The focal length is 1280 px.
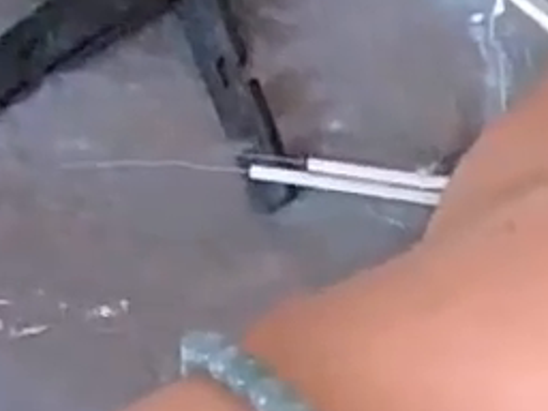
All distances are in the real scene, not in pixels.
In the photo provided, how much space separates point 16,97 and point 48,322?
0.152ft

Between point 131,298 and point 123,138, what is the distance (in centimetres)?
3.2

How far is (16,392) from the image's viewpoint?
22.7 cm

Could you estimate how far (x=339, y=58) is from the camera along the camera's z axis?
9.60 inches

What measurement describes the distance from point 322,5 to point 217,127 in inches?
1.23

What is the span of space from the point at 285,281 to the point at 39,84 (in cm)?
6.1

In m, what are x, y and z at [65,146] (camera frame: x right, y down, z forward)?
(-0.040, -0.011, 0.246)

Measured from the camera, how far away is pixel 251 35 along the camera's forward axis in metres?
0.246

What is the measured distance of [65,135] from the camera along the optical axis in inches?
9.71

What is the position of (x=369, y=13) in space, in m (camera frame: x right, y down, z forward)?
(0.018, -0.036, 0.243)

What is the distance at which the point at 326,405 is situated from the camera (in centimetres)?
16.6

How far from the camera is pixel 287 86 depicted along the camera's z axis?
0.803 feet

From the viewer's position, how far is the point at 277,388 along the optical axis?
168 millimetres

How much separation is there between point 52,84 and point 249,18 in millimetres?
40

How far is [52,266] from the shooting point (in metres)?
0.236

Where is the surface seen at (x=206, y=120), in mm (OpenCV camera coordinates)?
(-13, -16, 242)

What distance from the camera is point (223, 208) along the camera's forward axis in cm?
23.9

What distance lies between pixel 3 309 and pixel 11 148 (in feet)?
0.113
